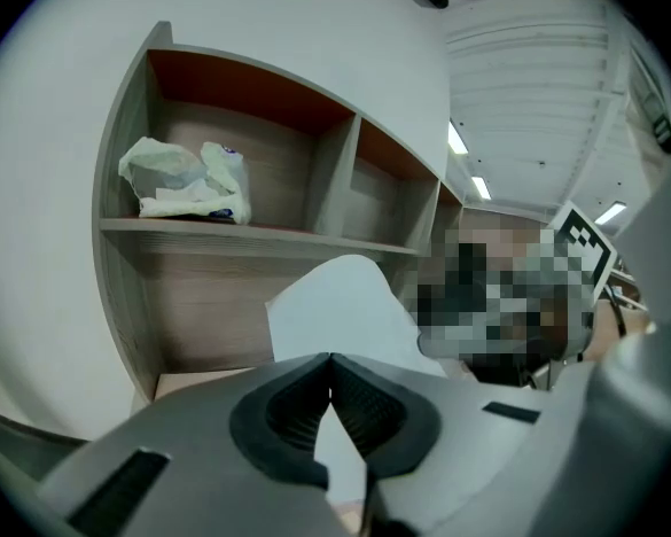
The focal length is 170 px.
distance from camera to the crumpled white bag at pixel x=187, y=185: 6 inches
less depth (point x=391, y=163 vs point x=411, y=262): Point x=391, y=163
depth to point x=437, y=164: 24 inches
